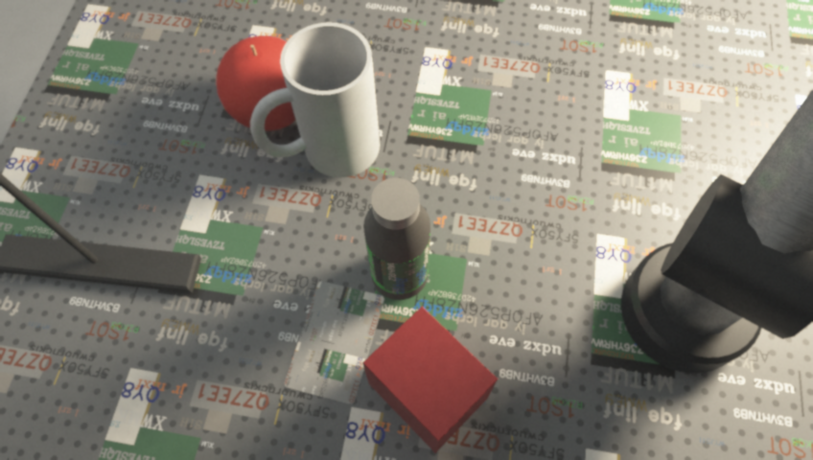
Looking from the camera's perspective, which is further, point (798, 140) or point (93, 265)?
point (93, 265)

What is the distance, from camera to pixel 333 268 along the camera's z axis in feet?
1.698

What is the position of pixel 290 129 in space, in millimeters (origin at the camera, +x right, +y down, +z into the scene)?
(-102, -89, 575)

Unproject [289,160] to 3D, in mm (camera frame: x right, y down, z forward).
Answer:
(-102, -60, 561)

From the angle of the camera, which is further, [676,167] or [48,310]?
[676,167]

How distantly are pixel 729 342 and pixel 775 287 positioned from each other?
104 mm

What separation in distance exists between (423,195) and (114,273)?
25.3 cm

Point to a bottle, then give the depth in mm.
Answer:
(397,240), 416 mm

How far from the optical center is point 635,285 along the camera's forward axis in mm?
474

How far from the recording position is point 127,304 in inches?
19.95

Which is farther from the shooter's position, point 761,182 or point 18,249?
point 18,249

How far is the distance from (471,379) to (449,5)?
386 mm

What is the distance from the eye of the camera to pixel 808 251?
0.357m

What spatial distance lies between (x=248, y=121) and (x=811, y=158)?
0.397 m

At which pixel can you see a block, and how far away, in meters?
(429, 379), 0.413 meters

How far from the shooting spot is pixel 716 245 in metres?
0.368

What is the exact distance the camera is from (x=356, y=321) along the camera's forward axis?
0.498 meters

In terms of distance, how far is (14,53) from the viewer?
155.6 centimetres

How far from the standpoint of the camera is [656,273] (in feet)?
1.559
